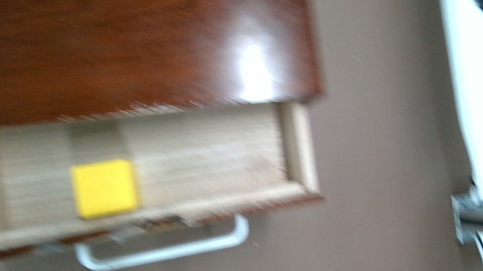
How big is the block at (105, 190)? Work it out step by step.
True size: about 5.2 cm
Opposite edges: (101, 162), (110, 215)
Size in pixels = sqrt((110 - 101)^2 + (215 - 162)^2) = 54 px
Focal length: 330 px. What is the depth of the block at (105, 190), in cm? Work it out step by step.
Distance from the camera = focal length * true size / size in pixels = 330 * 5.2 / 54 = 31.8 cm
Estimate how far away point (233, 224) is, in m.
0.507
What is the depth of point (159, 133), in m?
0.371
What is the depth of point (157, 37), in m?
0.293
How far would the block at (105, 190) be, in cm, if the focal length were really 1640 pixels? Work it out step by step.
Distance from the camera = focal length * true size / size in pixels = 1640 * 5.2 / 54 = 157.9 cm
